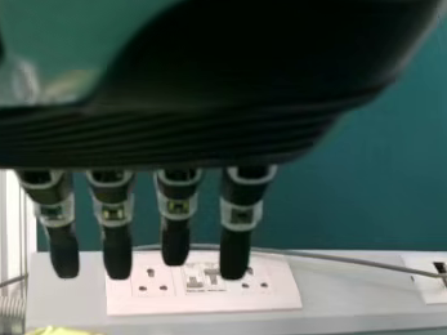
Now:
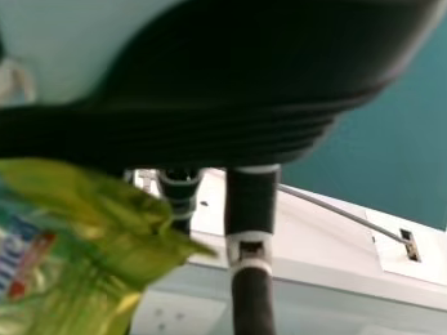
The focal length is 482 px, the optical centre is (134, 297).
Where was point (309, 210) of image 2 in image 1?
[352, 268]
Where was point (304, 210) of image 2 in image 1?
[348, 269]
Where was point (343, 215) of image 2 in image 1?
[381, 265]
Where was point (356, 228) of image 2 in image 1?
[394, 275]
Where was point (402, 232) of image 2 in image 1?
[436, 265]
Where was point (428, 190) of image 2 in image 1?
out of view
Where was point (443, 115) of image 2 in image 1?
out of view
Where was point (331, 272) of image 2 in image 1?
[383, 318]
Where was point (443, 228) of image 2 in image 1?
out of view
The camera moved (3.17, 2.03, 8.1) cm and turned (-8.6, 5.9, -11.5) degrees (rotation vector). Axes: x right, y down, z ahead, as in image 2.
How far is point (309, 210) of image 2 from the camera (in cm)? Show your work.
Match in image 1: (352, 268)
Lens distortion: too large to triangulate
Depth by eye ≈ 48.7 cm
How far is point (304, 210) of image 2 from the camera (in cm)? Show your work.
Match in image 1: (348, 269)
Lens distortion: too large to triangulate
Depth by eye ≈ 48.4 cm
